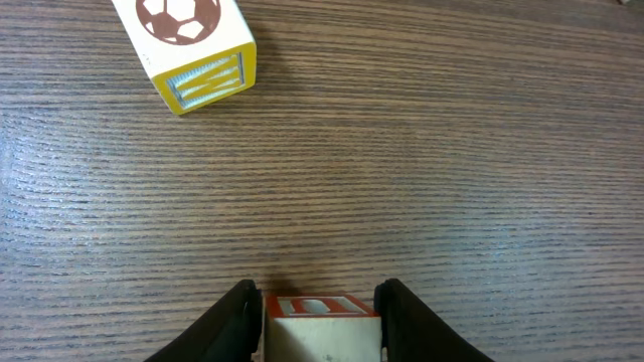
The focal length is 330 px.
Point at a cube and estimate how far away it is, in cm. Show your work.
Location: (323, 328)
Edges: (265, 328), (380, 328)
Span in pixels = 380 - 265 = 115 px
True span: about 2.8 cm
Depth = focal length * true span / span in pixels = 330 * 2.8 / 115 = 8.0 cm
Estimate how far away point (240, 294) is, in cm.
8.2
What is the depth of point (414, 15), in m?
0.136
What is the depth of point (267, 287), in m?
0.109
